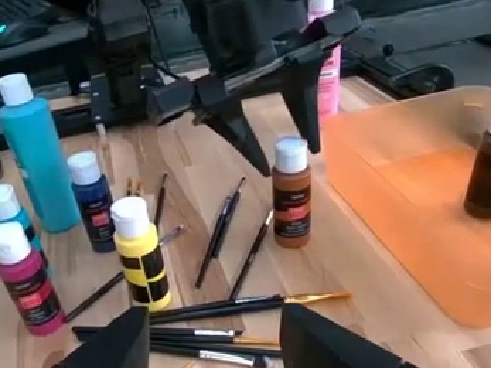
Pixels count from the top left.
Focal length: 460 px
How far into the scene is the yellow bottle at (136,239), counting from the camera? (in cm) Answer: 34.4 cm.
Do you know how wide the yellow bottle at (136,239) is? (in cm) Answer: 3.2 cm.
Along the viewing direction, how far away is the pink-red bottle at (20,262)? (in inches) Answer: 13.5 in.
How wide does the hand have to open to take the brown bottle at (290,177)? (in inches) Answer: 1.2 in.
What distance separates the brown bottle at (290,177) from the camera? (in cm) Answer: 38.5 cm.
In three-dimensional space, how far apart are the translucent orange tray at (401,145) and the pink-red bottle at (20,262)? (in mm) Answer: 417 mm.
